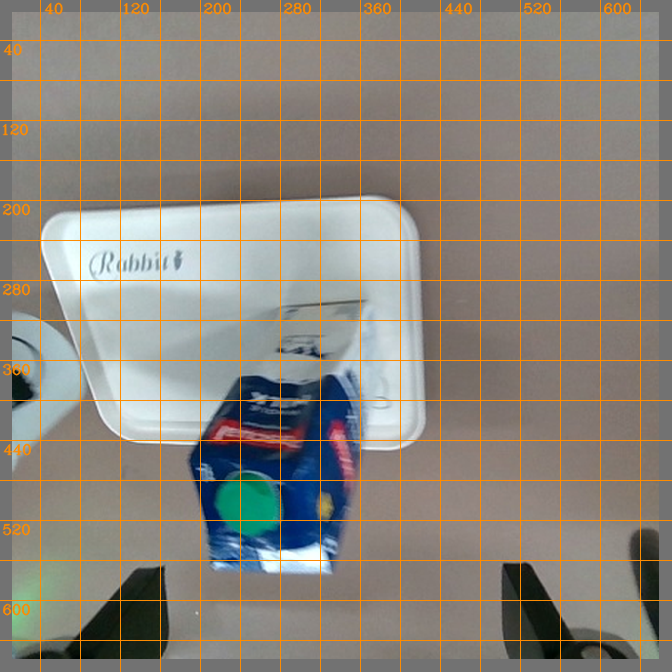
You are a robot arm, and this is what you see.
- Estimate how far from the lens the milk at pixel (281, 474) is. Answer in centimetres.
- approx. 27.9 cm
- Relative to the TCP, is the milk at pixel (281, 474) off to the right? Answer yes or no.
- no
